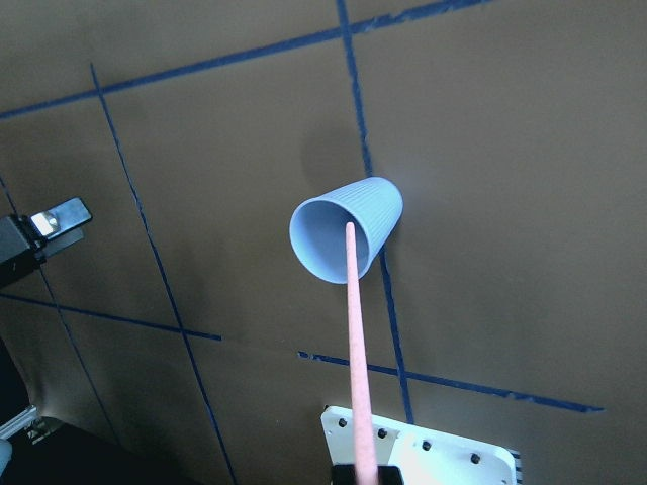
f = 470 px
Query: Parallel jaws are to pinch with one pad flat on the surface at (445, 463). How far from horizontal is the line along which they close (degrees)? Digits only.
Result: 70
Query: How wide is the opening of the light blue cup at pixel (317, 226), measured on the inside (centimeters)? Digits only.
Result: 7.6
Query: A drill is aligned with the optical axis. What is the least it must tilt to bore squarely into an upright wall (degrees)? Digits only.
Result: 50
